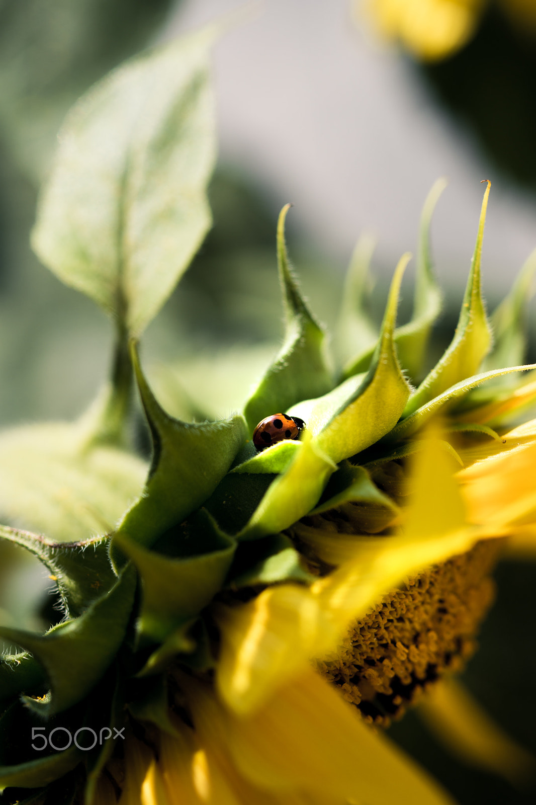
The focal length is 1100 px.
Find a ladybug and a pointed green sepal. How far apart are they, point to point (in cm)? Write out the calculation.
Ladybug: pixel (277, 430), depth ≈ 14.4 cm
Pointed green sepal: pixel (463, 336), depth ≈ 15.5 cm
Offset across the image ≈ 2.9 cm
Depth offset = 15.5 - 14.4 = 1.1 cm
Straight-line distance = √(offset across the image² + depth offset²) = √(2.9² + 1.1²) = 3.1 cm
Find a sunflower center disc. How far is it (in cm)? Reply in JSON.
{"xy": [415, 636], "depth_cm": 16.4}
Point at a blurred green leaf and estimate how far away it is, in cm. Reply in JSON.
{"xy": [134, 182], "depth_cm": 17.7}
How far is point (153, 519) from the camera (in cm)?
14.2
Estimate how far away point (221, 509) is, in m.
0.146
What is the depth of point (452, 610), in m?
0.172
